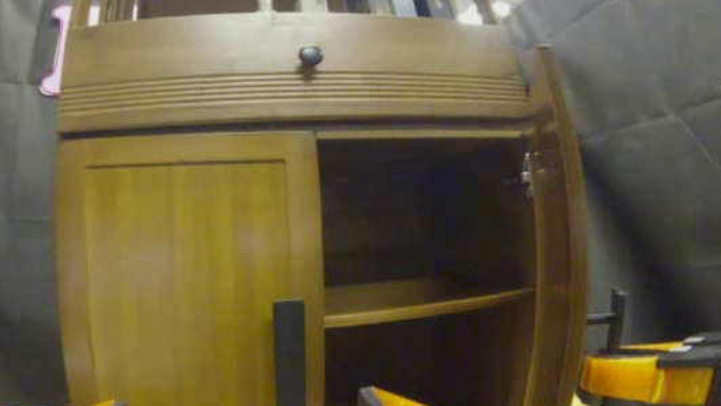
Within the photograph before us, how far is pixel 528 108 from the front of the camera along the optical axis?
0.537 m

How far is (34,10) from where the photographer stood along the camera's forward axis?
941 mm

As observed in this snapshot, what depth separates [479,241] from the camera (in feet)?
2.221

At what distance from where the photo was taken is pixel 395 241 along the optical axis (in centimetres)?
86.4

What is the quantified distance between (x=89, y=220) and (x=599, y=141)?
1571 mm

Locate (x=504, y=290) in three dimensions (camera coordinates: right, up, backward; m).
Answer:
(0.197, -0.129, -0.551)

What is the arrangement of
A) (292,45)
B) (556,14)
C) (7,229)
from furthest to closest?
(556,14) → (7,229) → (292,45)

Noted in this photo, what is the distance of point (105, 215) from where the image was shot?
0.402m

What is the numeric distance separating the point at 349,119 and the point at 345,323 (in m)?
0.262

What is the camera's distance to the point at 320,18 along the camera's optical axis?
50.2cm

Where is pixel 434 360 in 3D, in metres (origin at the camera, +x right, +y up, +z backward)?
(0.170, -0.365, -0.854)

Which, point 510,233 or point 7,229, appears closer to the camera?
point 510,233

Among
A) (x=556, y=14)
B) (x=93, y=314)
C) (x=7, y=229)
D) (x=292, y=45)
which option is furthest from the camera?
(x=556, y=14)

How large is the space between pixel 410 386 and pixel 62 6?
154.2 cm

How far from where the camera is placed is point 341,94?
1.601ft

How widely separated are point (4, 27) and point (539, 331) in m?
1.517

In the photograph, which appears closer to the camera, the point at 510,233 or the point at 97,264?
the point at 97,264

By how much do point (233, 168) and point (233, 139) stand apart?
36 millimetres

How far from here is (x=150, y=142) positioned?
42.2 cm

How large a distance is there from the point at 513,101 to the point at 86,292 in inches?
22.66

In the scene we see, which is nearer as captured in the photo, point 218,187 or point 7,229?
point 218,187

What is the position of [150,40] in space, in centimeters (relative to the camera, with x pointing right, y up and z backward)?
(-23.9, 22.4, -44.1)

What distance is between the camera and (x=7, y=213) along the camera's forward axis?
2.601 feet
